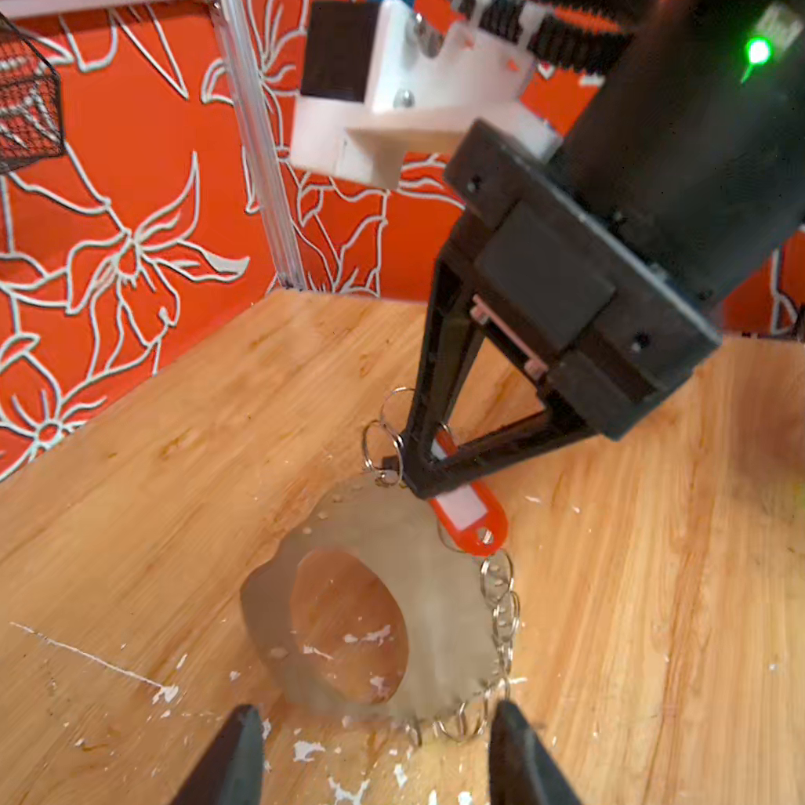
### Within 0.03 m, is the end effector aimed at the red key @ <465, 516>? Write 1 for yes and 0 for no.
0

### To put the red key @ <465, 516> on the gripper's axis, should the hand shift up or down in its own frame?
down

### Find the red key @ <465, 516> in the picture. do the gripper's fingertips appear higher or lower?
lower

